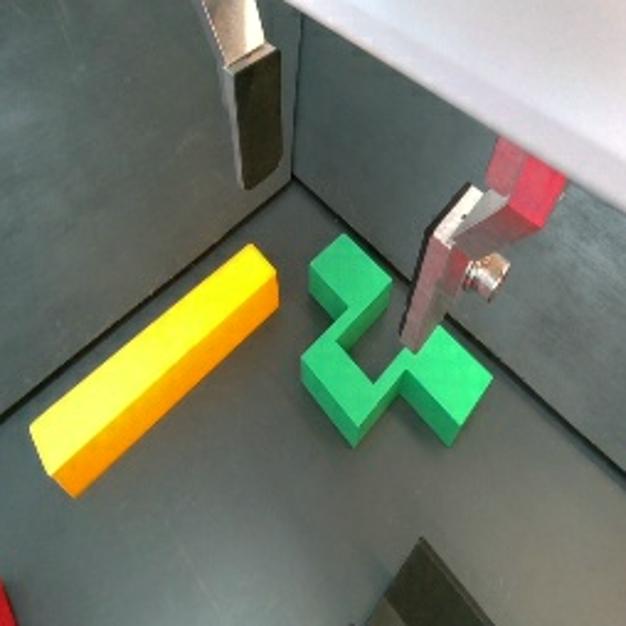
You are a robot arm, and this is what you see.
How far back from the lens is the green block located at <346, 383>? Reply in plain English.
0.292 m, roughly.
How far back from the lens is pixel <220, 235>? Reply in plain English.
Estimated at 0.392 m.
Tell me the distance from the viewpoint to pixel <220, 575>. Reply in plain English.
Somewhere near 0.257 m.
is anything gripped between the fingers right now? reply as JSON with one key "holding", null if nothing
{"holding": null}
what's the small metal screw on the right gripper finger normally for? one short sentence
A screw like that is normally used to fasten parts together.
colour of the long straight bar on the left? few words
yellow, orange on the shaded side
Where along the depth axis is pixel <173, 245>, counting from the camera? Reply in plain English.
The depth is 0.366 m.
